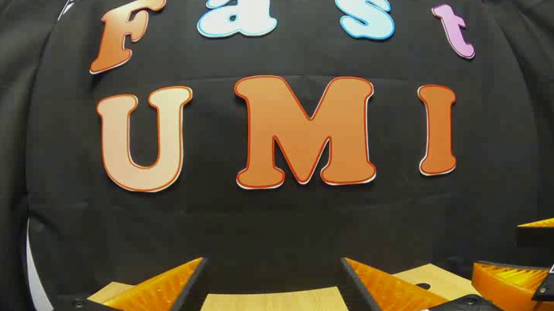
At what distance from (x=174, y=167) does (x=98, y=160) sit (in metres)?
0.249

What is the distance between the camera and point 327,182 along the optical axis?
0.602 meters

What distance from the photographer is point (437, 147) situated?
63.1 centimetres

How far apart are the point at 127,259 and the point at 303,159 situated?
59.6 centimetres

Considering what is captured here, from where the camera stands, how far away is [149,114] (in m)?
0.587

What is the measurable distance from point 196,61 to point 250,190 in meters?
0.425

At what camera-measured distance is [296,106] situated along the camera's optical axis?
0.598 m

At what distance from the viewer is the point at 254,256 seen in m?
0.581

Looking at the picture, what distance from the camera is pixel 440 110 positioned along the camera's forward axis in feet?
2.083

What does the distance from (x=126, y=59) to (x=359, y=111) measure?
0.721 metres

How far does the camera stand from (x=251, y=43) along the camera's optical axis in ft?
2.044

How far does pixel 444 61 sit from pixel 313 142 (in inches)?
23.93

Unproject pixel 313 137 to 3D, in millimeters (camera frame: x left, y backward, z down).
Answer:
(-89, -598, -49)

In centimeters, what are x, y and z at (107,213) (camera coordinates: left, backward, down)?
(47.5, -55.4, 18.6)

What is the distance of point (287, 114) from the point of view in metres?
0.595

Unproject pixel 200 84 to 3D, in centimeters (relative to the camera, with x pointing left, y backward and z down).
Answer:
(19.6, -59.0, -21.0)

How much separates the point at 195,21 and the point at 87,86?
419 mm

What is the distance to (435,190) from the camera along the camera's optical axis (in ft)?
2.071
